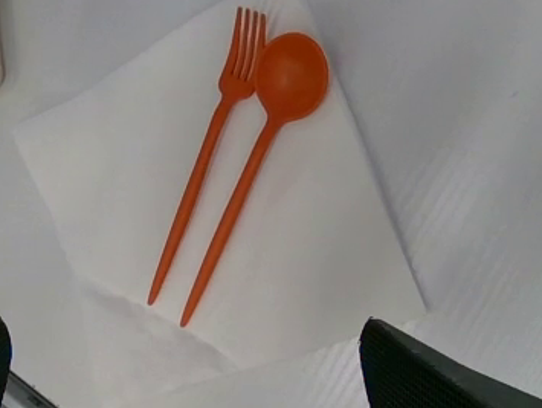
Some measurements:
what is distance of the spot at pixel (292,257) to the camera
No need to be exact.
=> Approximately 33cm
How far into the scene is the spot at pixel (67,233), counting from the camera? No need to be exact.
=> Approximately 38cm
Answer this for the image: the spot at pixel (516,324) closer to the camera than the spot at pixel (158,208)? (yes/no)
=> Yes
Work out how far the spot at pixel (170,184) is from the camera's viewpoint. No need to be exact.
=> Approximately 36cm
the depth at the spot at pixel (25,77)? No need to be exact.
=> Approximately 40cm
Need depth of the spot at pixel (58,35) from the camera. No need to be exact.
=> Approximately 39cm
